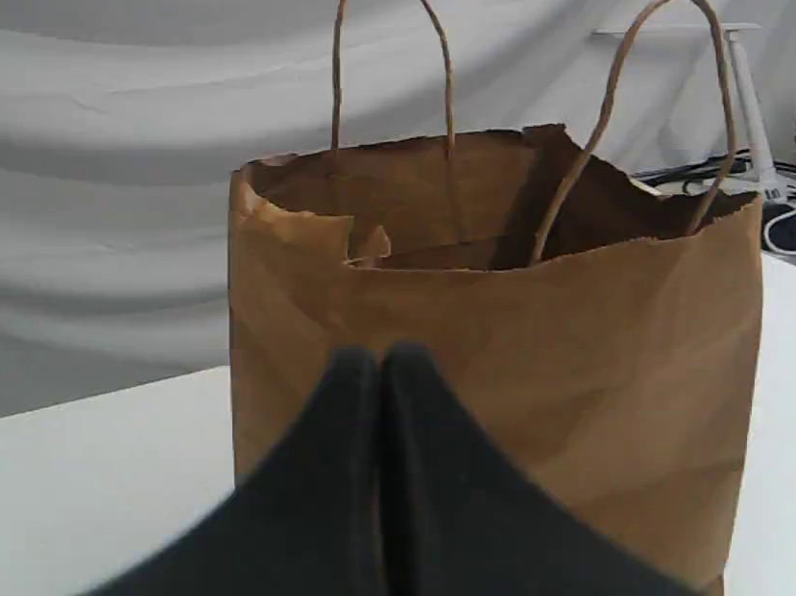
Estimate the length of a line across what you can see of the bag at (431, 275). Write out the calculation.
Actual size ≈ 23.9 cm
Edge pixels: (227, 262), (762, 297)
Size in pixels = √((762 − 227)² + (297 − 262)²) = 536 px
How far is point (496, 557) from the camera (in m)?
0.066
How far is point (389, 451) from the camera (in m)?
0.095
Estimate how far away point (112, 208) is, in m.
1.322
